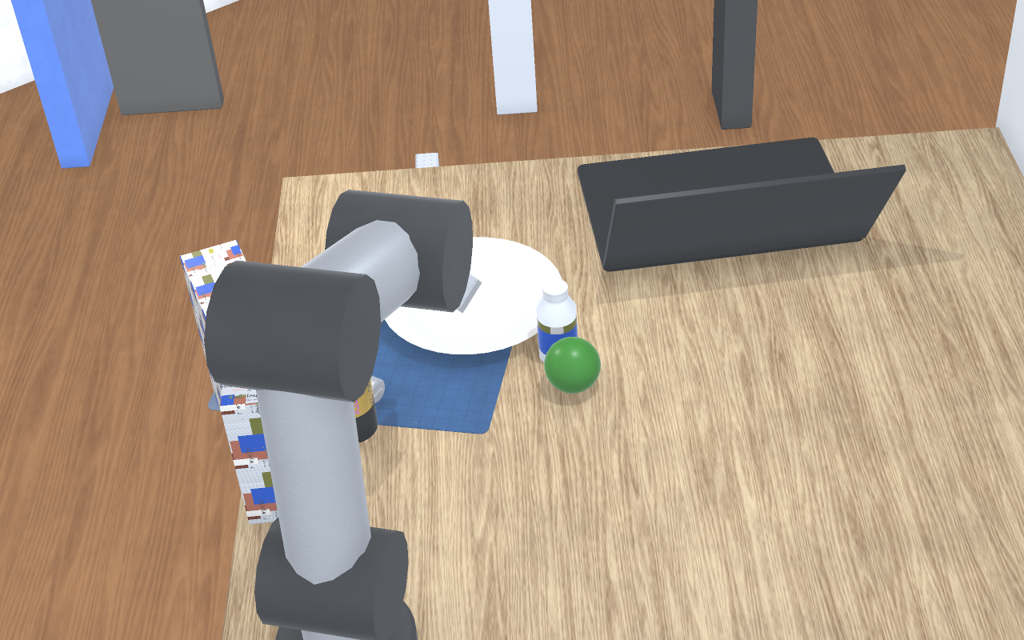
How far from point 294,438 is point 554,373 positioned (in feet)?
1.739

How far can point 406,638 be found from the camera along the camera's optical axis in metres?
1.526

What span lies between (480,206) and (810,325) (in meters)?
0.496

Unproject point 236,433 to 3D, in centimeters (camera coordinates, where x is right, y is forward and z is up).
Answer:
(-28.7, 161.0, -11.8)

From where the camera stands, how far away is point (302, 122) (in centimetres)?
389.6

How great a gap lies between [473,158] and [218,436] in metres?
1.042

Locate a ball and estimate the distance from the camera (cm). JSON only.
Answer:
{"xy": [572, 365], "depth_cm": 178.5}

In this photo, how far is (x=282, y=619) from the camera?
1.451m

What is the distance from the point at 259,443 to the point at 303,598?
0.243m

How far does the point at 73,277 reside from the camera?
346.5 centimetres

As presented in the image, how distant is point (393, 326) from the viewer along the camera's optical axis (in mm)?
1907

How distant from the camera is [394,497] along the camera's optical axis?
1.720 meters

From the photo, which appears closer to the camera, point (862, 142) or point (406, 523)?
point (406, 523)

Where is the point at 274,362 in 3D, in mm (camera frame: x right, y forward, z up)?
(-193, 1259, -34)

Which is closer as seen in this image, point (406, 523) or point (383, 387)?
point (406, 523)

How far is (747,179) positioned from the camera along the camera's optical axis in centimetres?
211.7

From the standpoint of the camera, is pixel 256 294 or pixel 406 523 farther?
pixel 406 523

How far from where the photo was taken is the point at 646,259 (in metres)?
1.979
